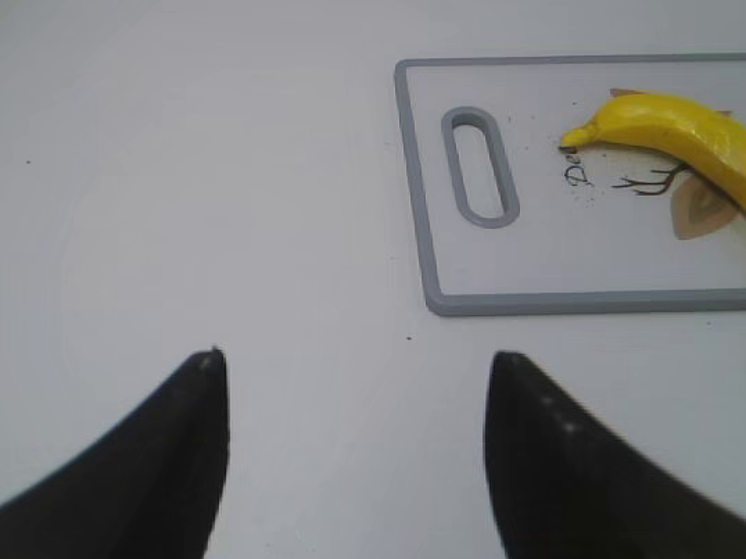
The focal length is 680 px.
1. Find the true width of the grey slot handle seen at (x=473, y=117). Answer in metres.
0.040 m
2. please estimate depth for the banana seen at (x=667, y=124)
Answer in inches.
17.7 in
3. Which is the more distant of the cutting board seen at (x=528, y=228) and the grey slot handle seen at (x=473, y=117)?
the grey slot handle
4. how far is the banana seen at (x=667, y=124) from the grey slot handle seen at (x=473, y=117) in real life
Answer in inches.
5.0 in
